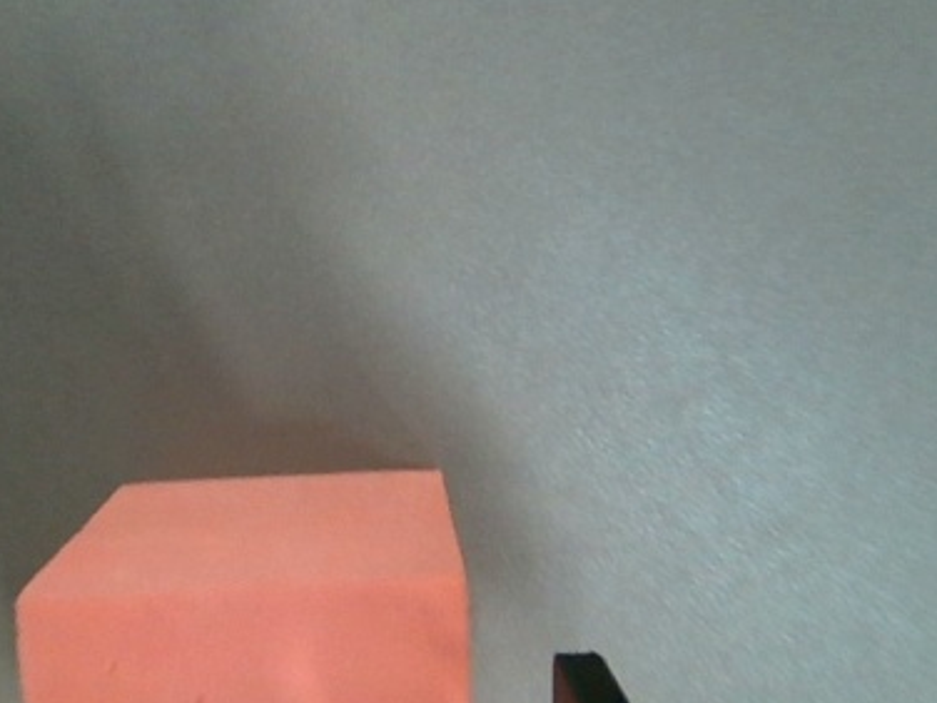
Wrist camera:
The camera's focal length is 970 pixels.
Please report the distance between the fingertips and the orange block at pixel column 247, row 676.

0.038 m away.

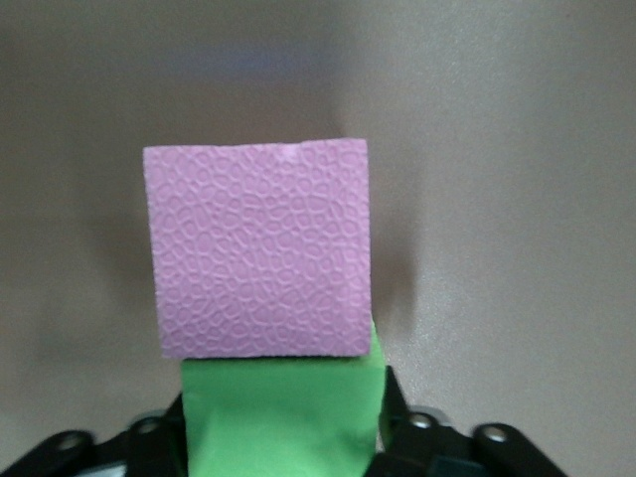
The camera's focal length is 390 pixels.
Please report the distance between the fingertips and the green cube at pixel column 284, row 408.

0.056 m away.

